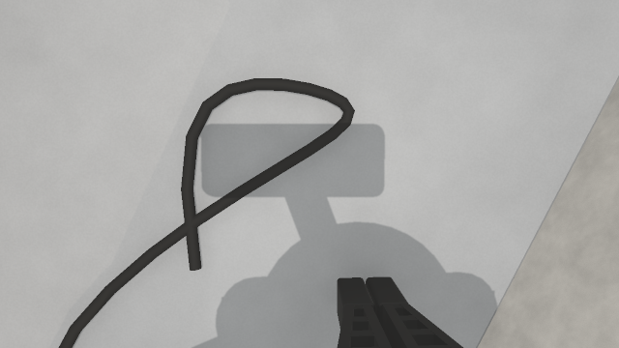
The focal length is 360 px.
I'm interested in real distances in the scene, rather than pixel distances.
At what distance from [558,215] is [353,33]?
0.564 meters

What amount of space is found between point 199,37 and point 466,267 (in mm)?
140

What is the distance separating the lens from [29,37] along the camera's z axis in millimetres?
140

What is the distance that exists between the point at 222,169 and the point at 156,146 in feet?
0.091

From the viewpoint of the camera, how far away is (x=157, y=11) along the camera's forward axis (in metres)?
0.140

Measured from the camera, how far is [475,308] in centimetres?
14.8

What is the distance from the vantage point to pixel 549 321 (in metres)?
0.481

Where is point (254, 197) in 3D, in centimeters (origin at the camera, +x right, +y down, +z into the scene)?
(-2.2, 0.9, 14.4)

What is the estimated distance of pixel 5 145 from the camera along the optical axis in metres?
0.142

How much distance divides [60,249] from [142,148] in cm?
5.3

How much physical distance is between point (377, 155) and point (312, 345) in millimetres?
82

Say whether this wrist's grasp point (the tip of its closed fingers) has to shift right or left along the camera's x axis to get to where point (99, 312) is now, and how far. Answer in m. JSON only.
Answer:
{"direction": "left", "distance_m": 0.107}

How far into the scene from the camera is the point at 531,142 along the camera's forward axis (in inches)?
5.66

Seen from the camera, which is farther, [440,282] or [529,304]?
[529,304]

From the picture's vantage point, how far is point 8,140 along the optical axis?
0.142 m

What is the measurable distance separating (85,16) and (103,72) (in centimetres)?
2.2

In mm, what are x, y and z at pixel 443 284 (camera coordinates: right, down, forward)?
(54, 45, 147)

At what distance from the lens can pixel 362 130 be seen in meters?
0.143

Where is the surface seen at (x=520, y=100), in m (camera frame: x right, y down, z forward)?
(0.083, -0.029, 0.143)

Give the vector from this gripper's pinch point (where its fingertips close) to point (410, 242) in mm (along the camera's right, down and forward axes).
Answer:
(19, -20, 5)

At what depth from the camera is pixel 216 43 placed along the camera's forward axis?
0.461 ft

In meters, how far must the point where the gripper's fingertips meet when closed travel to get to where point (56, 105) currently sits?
0.141

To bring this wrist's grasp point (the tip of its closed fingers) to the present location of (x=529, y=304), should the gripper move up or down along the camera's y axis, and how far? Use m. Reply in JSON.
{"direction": "down", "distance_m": 0.143}

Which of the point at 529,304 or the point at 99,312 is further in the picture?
the point at 529,304
